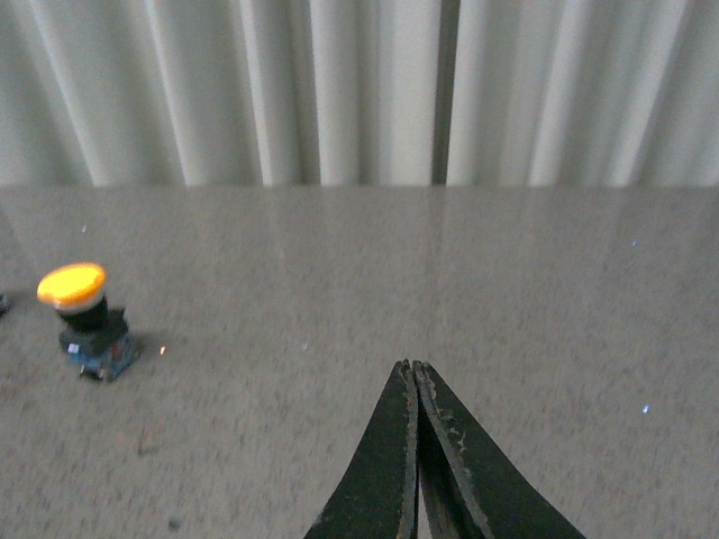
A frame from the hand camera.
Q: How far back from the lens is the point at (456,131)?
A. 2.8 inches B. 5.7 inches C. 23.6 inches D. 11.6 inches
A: C
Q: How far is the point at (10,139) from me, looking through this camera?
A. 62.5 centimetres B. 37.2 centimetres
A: A
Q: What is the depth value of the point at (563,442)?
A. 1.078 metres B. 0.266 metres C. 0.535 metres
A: B
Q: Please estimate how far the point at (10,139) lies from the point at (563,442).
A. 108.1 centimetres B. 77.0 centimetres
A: B
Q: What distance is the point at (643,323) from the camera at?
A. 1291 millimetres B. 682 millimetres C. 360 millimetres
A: C
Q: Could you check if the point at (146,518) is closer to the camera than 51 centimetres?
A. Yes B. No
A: A
